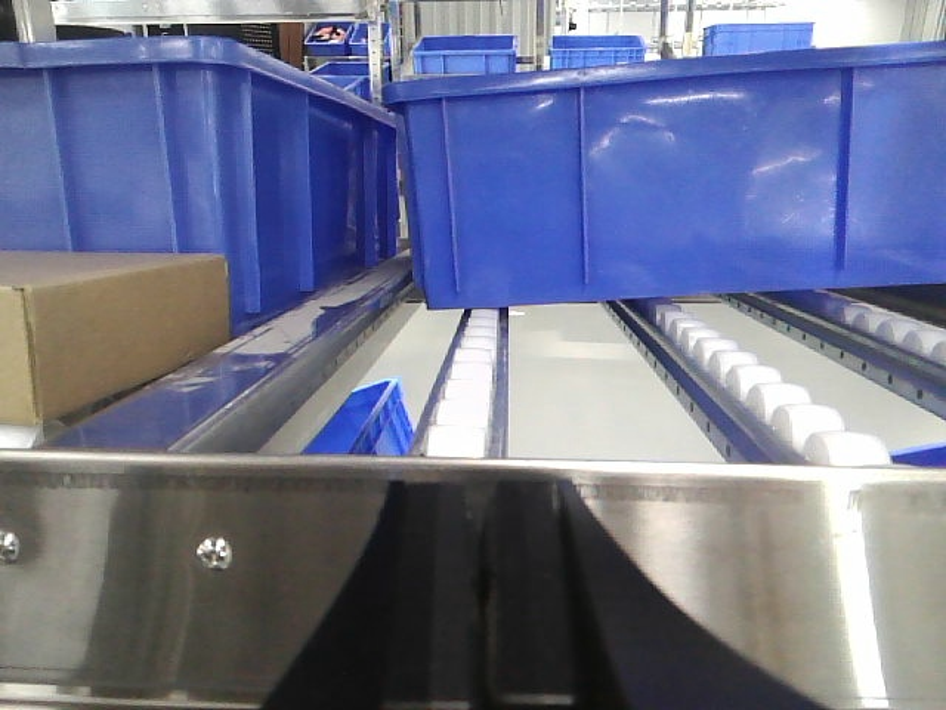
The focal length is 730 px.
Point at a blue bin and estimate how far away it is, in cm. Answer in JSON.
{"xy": [773, 170], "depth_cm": 53.0}
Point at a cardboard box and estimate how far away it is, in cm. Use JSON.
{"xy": [93, 324], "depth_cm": 30.4}
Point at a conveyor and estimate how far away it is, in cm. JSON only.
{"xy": [185, 568], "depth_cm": 19.0}
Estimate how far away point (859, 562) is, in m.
0.177
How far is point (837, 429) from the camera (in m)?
0.294
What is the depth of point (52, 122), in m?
0.406
